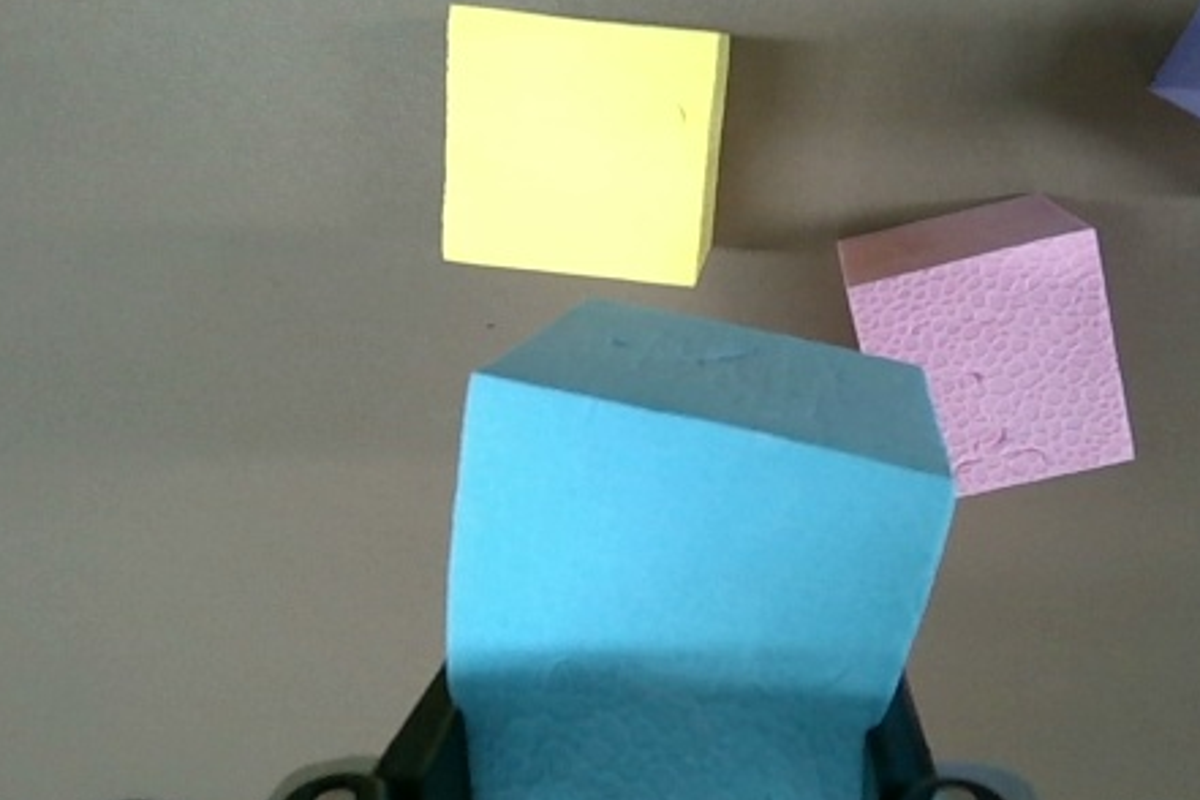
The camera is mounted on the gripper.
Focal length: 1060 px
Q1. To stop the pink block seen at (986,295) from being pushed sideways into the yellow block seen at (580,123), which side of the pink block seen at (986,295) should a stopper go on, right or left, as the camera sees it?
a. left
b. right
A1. a. left

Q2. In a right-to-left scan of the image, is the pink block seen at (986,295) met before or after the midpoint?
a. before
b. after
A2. a. before

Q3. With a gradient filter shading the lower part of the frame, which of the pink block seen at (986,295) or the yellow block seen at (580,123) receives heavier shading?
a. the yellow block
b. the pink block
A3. b. the pink block

